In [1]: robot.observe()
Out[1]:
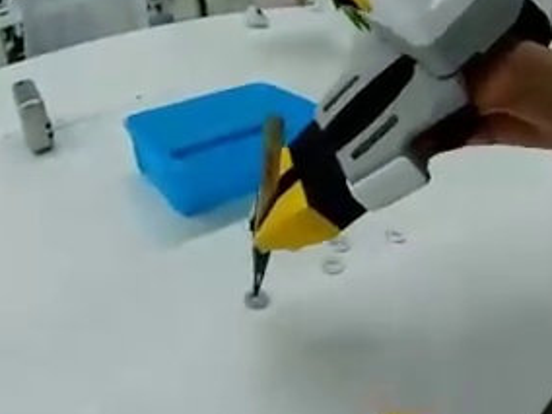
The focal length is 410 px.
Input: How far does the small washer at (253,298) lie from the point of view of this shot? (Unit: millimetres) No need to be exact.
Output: 263 mm
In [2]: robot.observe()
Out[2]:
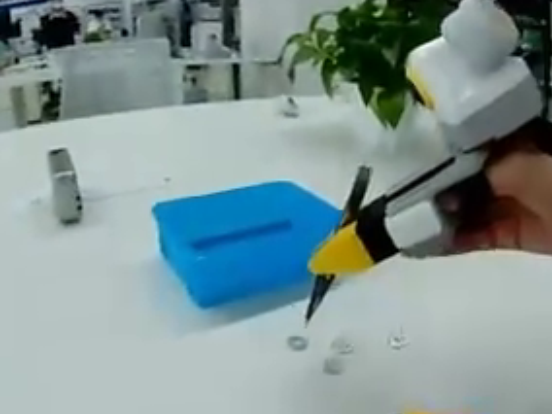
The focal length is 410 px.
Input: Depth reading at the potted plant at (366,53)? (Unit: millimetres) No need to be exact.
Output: 717 mm
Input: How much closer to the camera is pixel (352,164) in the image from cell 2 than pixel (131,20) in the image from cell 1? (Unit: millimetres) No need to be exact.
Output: 790 mm
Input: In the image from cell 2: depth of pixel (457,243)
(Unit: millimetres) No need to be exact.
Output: 247 mm
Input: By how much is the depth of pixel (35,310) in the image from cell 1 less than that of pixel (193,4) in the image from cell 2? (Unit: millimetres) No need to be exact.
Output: 4792 mm
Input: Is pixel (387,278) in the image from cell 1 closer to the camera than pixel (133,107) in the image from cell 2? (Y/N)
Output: Y
